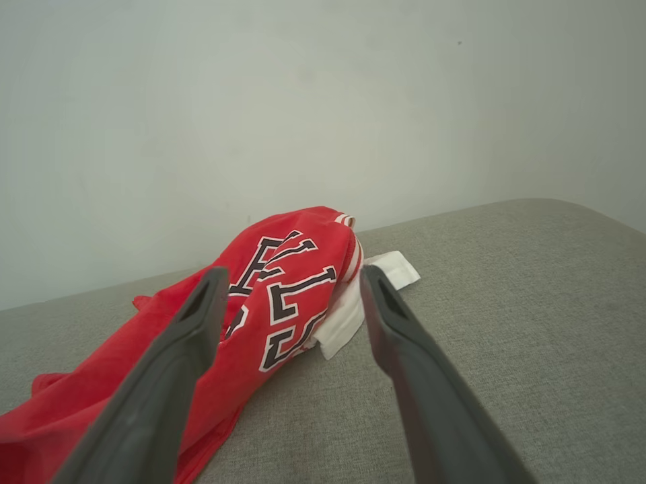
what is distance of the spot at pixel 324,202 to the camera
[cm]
Approximately 55.0 centimetres

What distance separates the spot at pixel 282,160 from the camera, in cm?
Approximately 51.8 centimetres

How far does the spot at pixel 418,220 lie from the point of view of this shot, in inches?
Approximately 17.3 inches

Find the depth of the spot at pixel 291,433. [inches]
Approximately 7.7 inches

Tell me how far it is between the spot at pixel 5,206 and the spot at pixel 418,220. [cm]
Approximately 67.4 centimetres

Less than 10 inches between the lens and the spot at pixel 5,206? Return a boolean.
False

